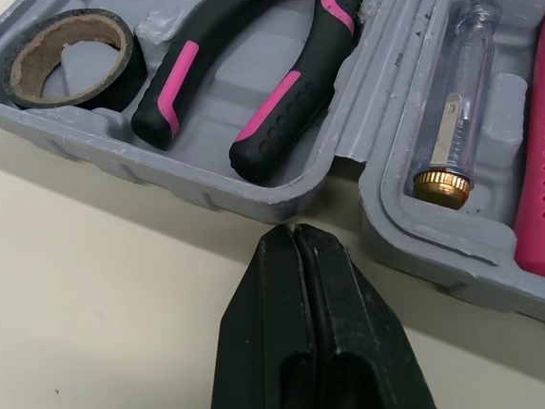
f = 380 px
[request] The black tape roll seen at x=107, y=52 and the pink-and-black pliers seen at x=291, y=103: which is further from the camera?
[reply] the black tape roll
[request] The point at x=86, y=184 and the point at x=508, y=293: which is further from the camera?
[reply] the point at x=86, y=184
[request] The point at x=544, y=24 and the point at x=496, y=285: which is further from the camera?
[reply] the point at x=544, y=24
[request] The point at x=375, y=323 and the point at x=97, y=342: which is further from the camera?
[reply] the point at x=97, y=342
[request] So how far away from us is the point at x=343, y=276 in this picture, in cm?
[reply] approximately 7.4 cm
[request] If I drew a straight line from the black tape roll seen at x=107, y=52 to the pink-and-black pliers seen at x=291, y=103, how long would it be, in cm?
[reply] approximately 6.9 cm
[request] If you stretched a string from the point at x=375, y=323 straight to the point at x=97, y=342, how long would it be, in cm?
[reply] approximately 6.8 cm
